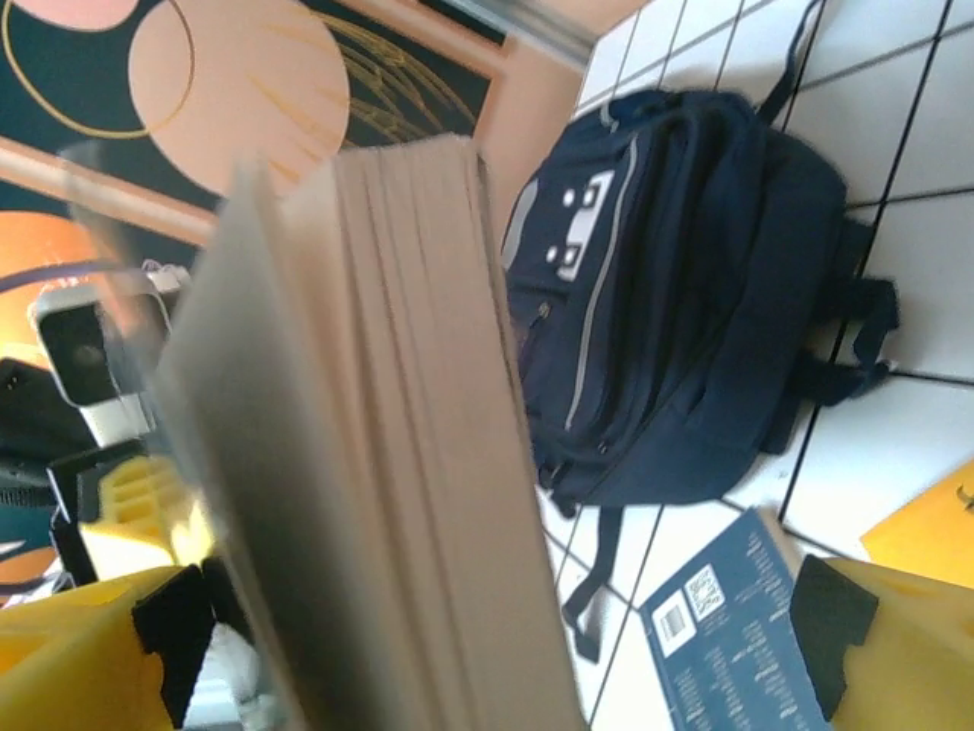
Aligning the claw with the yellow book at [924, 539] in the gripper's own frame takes 20 centimetres right and 12 centimetres down.
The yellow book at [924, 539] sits 27 centimetres from the gripper's fingertips.
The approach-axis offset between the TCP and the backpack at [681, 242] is 30 centimetres.
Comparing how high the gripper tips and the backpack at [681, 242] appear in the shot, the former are lower.
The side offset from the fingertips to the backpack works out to 12 centimetres right.
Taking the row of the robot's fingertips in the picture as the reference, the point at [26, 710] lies below it.
